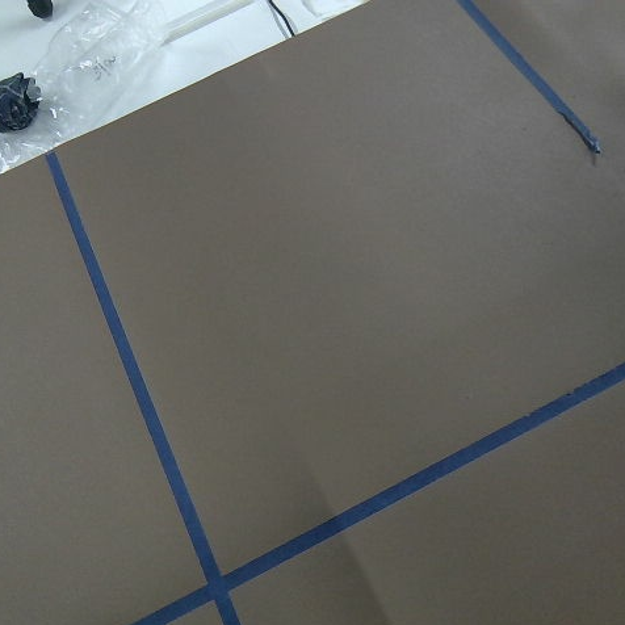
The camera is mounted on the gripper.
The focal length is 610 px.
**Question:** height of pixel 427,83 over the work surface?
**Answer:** 0.0cm

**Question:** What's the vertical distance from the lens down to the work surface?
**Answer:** 42.6cm

